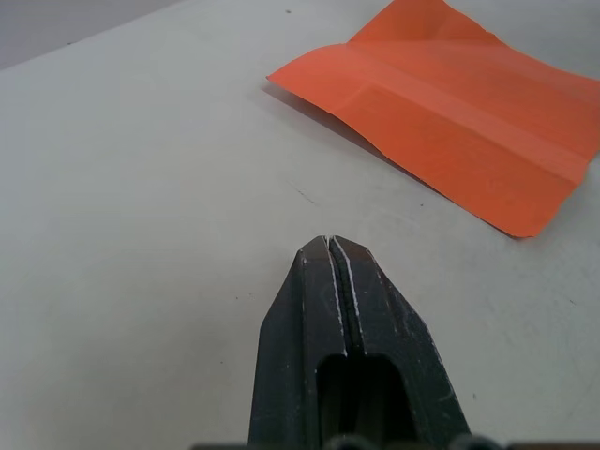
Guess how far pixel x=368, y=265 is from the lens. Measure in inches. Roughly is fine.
3in
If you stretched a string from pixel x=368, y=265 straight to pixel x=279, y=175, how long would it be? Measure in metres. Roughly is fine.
0.10m
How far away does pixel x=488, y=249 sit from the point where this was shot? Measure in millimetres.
146mm
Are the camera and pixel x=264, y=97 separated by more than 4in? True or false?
true
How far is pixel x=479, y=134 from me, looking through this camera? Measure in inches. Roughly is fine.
7in
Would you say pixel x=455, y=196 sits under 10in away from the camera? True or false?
true
